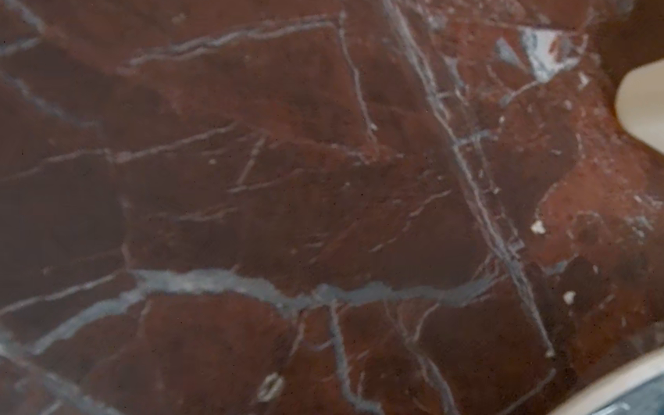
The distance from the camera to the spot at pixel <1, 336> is 9.6 cm.
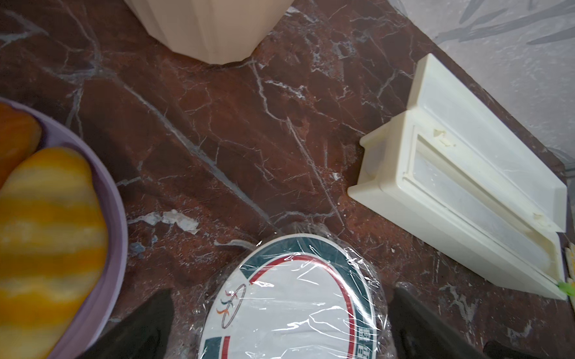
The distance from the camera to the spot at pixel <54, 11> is 17.7 cm.
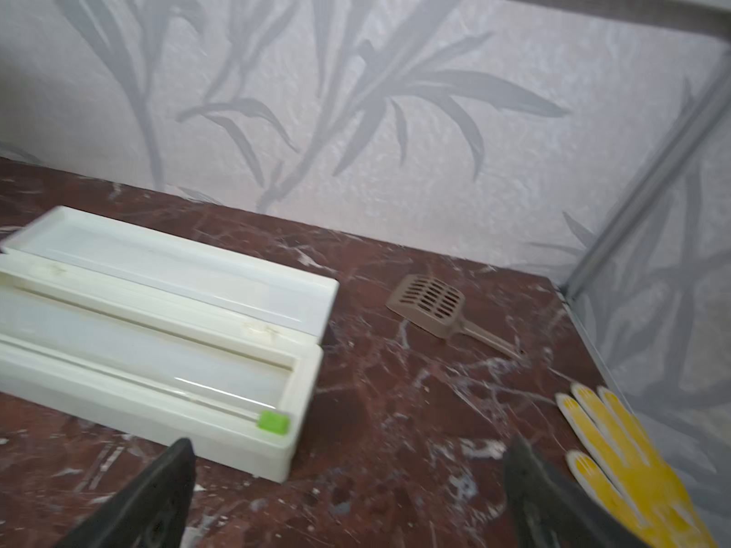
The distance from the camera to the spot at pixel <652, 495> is 32.0 cm.
